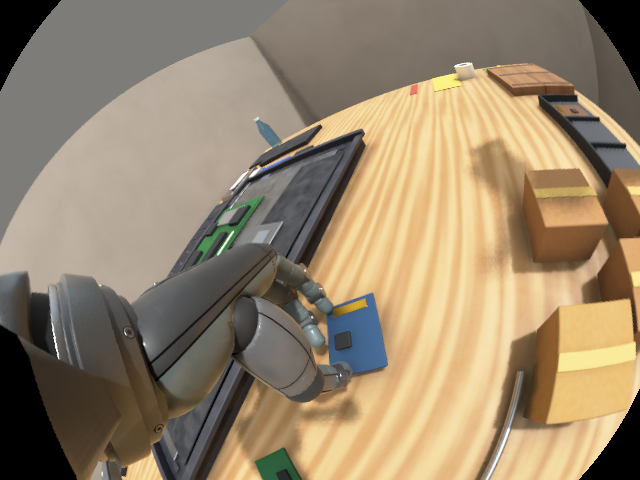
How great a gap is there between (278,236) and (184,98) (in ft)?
4.270

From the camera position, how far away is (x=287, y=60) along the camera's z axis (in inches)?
54.55

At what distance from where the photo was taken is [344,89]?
4.877 ft

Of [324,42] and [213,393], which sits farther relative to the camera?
[324,42]

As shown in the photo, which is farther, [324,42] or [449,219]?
[324,42]

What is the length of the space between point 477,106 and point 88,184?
4.999ft

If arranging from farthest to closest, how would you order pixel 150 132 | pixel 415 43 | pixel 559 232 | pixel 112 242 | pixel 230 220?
pixel 415 43 > pixel 150 132 > pixel 112 242 > pixel 230 220 > pixel 559 232

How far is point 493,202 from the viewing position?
19.7 centimetres

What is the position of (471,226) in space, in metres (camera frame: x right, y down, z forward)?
(0.174, -0.015, 0.201)

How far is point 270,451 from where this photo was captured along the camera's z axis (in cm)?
15.0

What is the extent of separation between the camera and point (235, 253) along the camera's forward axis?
0.348 feet

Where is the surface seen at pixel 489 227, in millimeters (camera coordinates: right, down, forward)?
(189, -14, 185)

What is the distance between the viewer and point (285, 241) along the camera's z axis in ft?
1.103

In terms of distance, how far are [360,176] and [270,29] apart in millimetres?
1887

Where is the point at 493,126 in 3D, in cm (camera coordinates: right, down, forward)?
(32.7, -21.4, 26.5)

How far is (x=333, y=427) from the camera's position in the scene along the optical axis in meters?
0.147

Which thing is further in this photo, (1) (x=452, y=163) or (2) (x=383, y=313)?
(1) (x=452, y=163)

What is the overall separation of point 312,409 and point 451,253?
221 mm

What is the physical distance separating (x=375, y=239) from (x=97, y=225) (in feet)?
3.952

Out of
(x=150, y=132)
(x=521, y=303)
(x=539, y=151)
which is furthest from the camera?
(x=150, y=132)

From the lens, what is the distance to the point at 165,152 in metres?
0.893

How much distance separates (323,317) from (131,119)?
1365 mm

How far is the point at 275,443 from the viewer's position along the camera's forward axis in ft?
0.512
